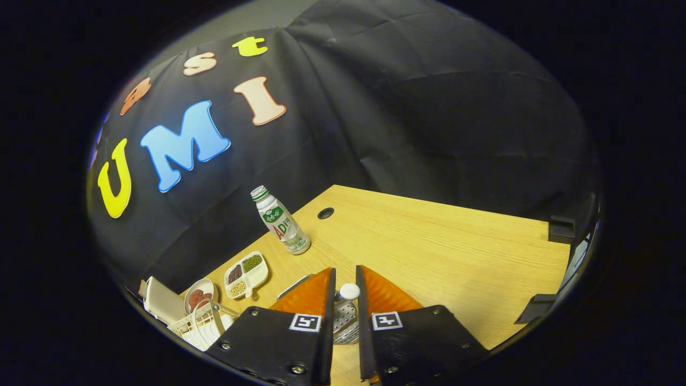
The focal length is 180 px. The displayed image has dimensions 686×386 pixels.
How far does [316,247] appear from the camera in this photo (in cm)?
42.4

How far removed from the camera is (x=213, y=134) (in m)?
0.51

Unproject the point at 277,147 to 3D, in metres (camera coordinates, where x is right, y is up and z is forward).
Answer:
(-0.311, 0.267, 0.700)

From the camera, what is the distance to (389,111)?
64.8cm

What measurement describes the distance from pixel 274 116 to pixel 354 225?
0.66m

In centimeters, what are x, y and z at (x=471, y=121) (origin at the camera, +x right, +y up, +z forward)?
(42.9, 31.1, 43.4)

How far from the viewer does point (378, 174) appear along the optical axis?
0.88 meters

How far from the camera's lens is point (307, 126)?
77.1 centimetres

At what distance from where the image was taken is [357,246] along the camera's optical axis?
37.8cm

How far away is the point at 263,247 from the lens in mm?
504

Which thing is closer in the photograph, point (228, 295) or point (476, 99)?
point (228, 295)

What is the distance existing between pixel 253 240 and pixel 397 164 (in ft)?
2.54

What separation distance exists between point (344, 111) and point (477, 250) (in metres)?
0.82

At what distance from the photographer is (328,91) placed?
0.71 metres

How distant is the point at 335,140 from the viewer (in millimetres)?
860

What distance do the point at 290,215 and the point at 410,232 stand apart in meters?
0.27

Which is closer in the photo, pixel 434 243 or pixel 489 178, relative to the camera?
pixel 434 243

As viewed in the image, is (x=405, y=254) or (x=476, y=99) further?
(x=476, y=99)

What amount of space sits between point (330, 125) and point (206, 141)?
60.0cm

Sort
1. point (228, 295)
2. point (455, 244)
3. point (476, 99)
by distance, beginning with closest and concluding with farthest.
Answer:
point (455, 244) < point (228, 295) < point (476, 99)

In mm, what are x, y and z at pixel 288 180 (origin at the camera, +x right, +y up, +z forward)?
(-268, 101, 751)

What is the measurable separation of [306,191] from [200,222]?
0.52 meters

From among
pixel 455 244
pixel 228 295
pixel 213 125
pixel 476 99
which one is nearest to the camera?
pixel 455 244
